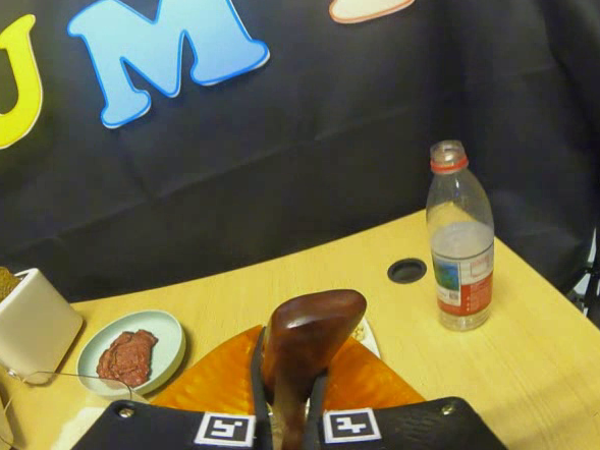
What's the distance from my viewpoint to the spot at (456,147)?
about 0.231 metres
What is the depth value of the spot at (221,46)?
about 0.463 metres
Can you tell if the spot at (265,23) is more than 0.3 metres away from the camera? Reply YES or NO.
YES
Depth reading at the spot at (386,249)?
about 0.487 metres
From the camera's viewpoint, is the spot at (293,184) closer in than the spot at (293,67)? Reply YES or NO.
NO
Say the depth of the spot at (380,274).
about 0.442 metres
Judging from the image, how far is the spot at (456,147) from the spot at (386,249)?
about 0.279 metres
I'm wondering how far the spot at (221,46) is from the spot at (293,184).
about 0.305 metres
